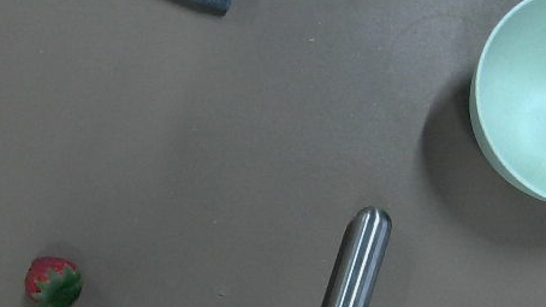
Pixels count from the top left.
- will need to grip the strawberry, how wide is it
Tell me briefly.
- About 3.2 centimeters across.
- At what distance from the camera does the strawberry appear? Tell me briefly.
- About 33.0 centimeters.
